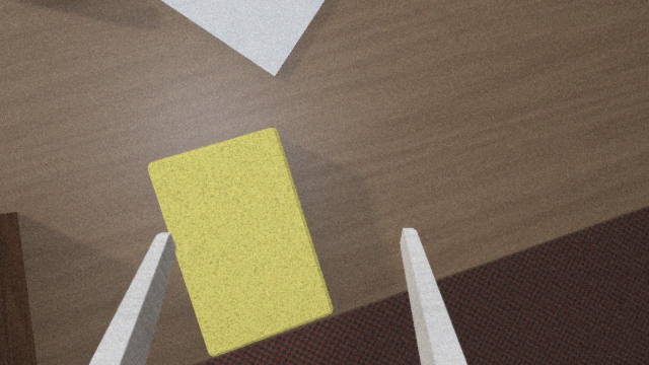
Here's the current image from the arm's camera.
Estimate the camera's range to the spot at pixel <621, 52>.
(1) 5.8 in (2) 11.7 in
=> 2
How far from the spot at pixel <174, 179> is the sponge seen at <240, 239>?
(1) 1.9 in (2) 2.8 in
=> 1
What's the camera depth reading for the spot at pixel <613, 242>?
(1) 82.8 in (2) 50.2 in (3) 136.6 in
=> 2
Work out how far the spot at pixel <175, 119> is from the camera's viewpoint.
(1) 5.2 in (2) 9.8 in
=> 2
